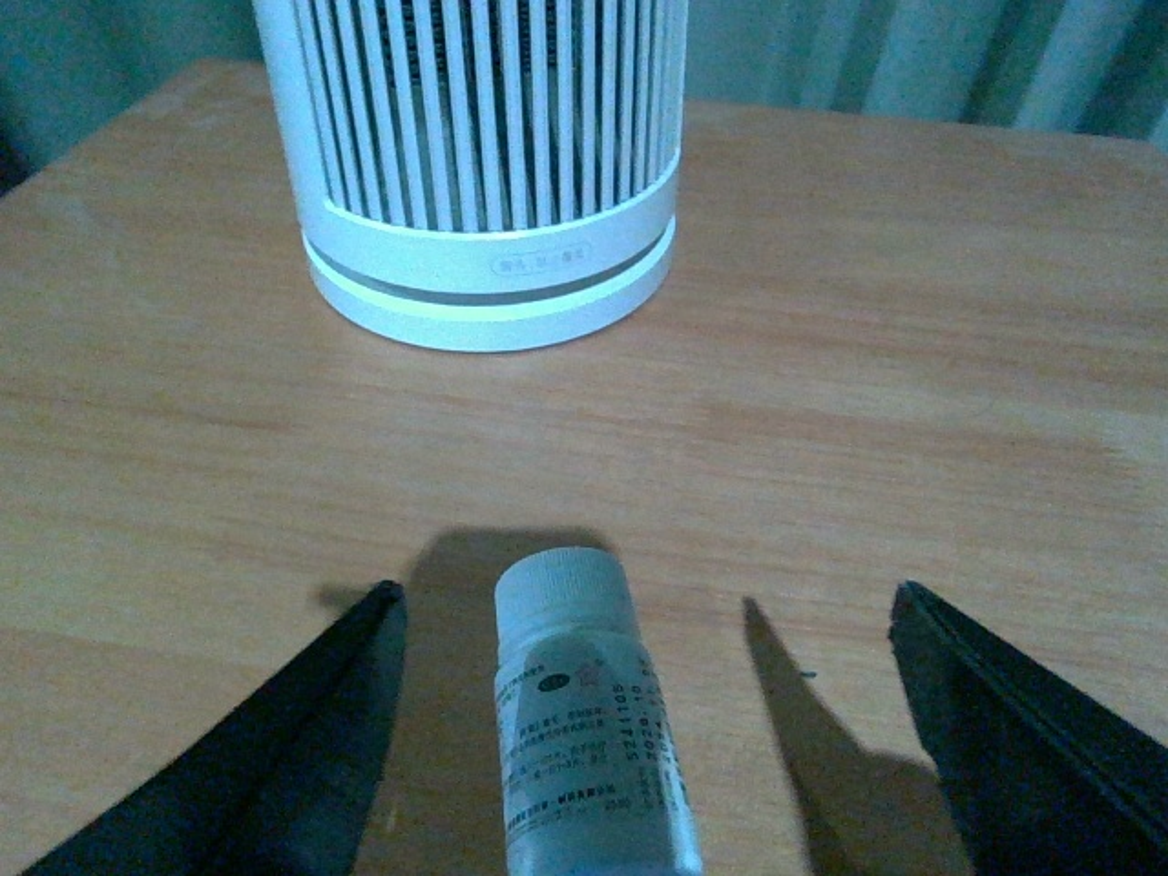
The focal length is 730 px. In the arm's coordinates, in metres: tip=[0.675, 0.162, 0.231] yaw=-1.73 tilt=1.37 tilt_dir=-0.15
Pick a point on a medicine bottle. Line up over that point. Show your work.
Medicine bottle: pixel (584, 732)
Going straight down, the gripper lands at: (633, 712)
Offset right in the picture ≈ -0.009 m
Offset up in the picture ≈ -0.003 m
Picture right, in the arm's axes = (cos(yaw), sin(yaw)) = (cos(-1.73), sin(-1.73)) = (-0.159, -0.987)
Picture up, in the arm's axes = (-sin(yaw), cos(yaw)) = (0.987, -0.159)
Move = offset right · picture right + offset up · picture up = -0.009 · (-0.159, -0.987) + (-0.003) · (0.987, -0.159) = (-0.002, 0.009) m
Target = tip + move = (0.675, 0.162) + (-0.002, 0.009) = (0.673, 0.171) m
Length of the move = √((-0.002)² + 0.009²) = 0.009 m
Lined up to begin with (within 0.02 m)? 0.009 < 0.02, so yes
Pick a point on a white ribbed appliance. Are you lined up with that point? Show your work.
White ribbed appliance: pixel (482, 166)
Going straight down, the gripper lands at: (633, 712)
Offset right in the picture ≈ -0.036 m
Offset up in the picture ≈ 0.131 m
Picture right, in the arm's axes = (cos(yaw), sin(yaw)) = (cos(-1.73), sin(-1.73)) = (-0.159, -0.987)
Picture up, in the arm's axes = (-sin(yaw), cos(yaw)) = (0.987, -0.159)
Move = offset right · picture right + offset up · picture up = -0.036 · (-0.159, -0.987) + 0.131 · (0.987, -0.159) = (0.135, 0.015) m
Target = tip + move = (0.675, 0.162) + (0.135, 0.015) = (0.810, 0.177) m
Length of the move = √(0.135² + 0.015²) = 0.136 m
Lined up (within 0.02 m)? 0.136 ≥ 0.02, so no
